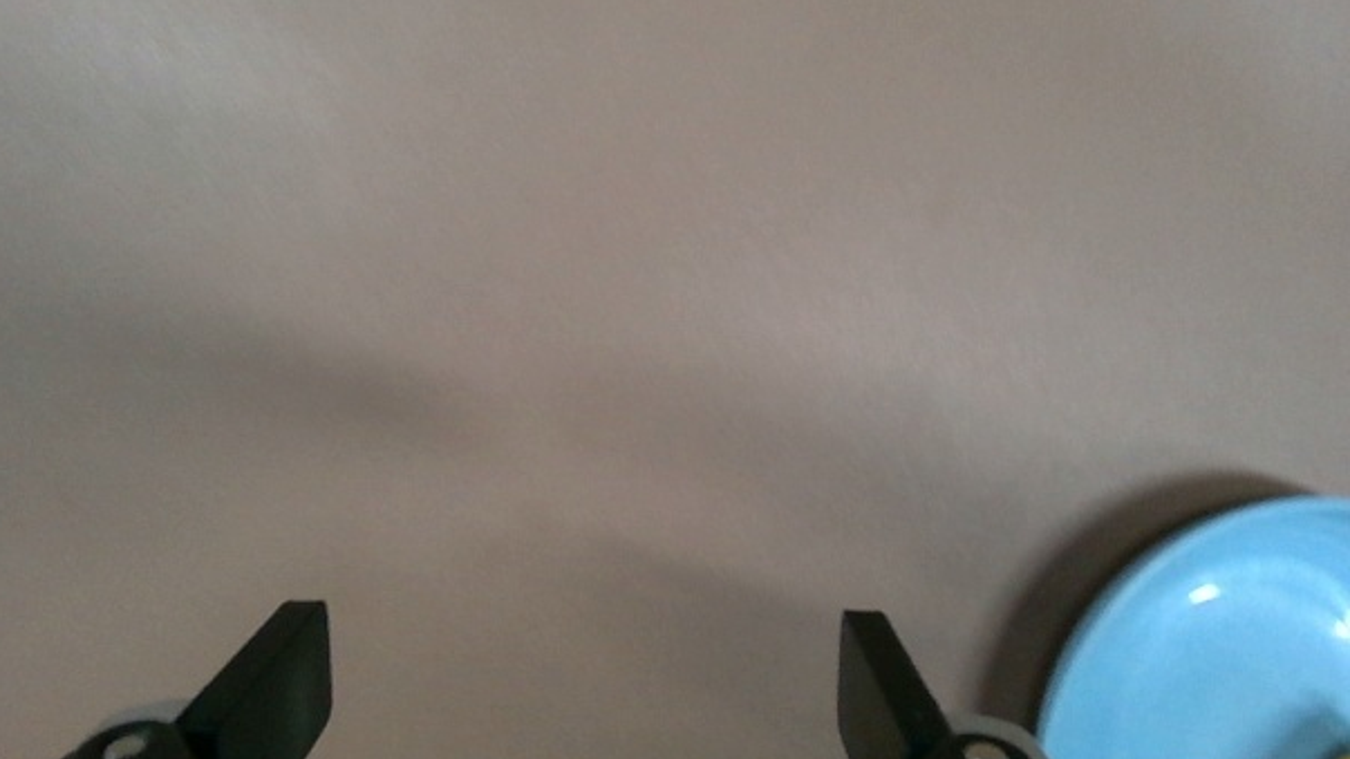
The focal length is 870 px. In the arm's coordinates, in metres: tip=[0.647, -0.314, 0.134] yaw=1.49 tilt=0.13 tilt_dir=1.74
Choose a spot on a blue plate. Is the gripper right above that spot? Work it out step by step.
Blue plate: pixel (1216, 636)
Spot straight below the gripper: (561, 482)
Gap right in the picture: about 0.246 m
Gap up in the picture: about -0.069 m
Picture right, in the arm's axes = (cos(yaw), sin(yaw)) = (cos(1.49), sin(1.49)) = (0.081, 0.997)
Picture up, in the arm's axes = (-sin(yaw), cos(yaw)) = (-0.997, 0.081)
Move = gap right * picture right + gap up * picture up = 0.246 * (0.081, 0.997) + (-0.069) * (-0.997, 0.081) = (0.089, 0.240) m
Target = tip + move = (0.647, -0.314) + (0.089, 0.240) = (0.736, -0.074) m
Distance to move = sqrt(0.089^2 + 0.240^2) = 0.256 m
Lined up (within 0.02 m)? 0.256 >= 0.02, so no
